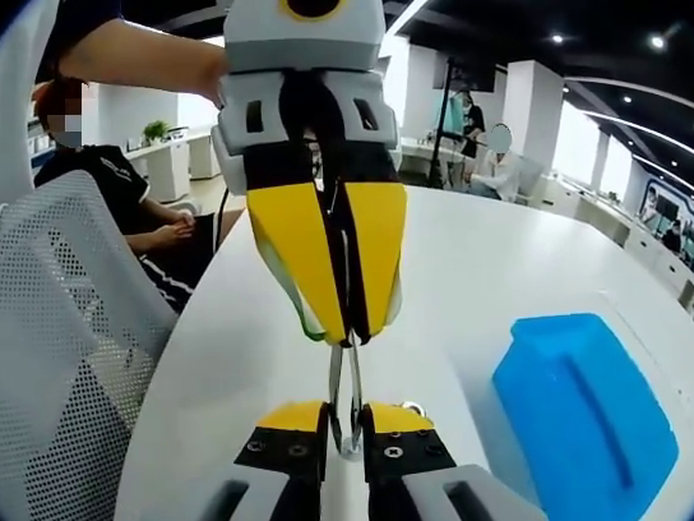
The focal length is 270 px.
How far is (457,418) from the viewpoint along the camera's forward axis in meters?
0.142

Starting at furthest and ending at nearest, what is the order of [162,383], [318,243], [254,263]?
[254,263] → [162,383] → [318,243]

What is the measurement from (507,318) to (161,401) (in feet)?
1.001

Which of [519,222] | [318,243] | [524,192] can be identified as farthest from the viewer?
[524,192]

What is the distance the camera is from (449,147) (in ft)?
6.798

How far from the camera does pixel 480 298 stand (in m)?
0.261

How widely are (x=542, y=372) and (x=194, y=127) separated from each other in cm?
500.4

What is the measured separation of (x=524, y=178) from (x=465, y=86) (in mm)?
1008

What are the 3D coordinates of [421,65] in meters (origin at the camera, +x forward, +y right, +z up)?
(3.201, 1.108, 2.973)

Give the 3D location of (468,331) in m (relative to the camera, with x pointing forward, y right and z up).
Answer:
(0.216, 0.108, -0.061)

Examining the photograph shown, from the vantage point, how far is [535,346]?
0.418ft

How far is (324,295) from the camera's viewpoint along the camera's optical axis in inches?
2.77

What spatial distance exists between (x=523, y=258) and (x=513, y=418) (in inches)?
11.88

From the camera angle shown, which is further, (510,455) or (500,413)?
(500,413)

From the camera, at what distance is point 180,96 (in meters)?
3.329

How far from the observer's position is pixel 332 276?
7.2 cm

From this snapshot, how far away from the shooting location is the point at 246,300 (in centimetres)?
22.8

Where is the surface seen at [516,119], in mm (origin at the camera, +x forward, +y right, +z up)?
(3140, 2565, 2227)

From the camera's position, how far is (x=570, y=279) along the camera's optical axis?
32.4 cm

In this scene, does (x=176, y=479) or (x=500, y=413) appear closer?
(x=176, y=479)

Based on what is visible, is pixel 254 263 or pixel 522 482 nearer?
pixel 522 482

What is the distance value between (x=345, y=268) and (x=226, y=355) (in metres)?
0.143

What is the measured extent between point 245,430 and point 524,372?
0.573 ft
